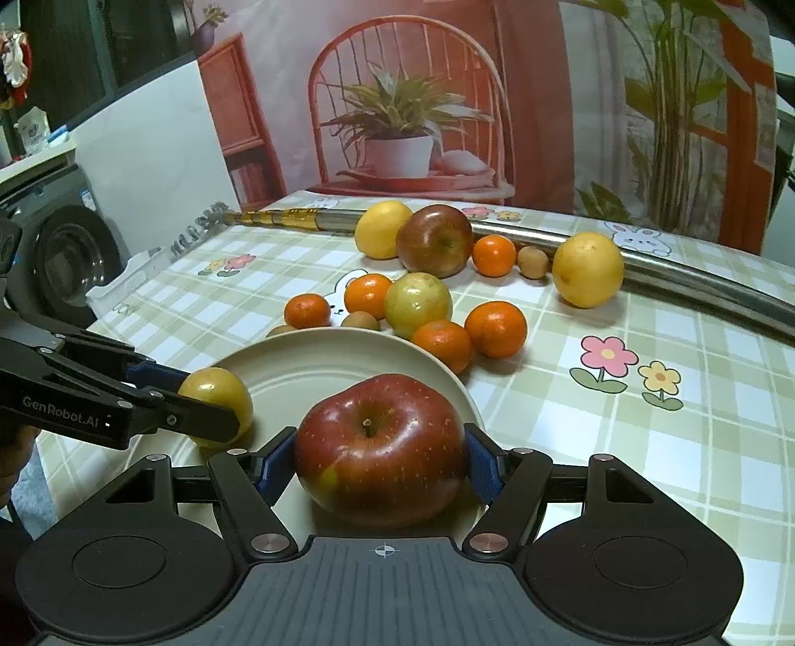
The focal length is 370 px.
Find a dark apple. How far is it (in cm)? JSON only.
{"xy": [435, 243], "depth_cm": 28.7}
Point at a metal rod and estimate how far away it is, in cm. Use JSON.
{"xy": [658, 277], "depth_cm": 23.5}
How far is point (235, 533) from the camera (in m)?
0.059
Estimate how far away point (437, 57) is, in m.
0.490
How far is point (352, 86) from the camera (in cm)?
59.1
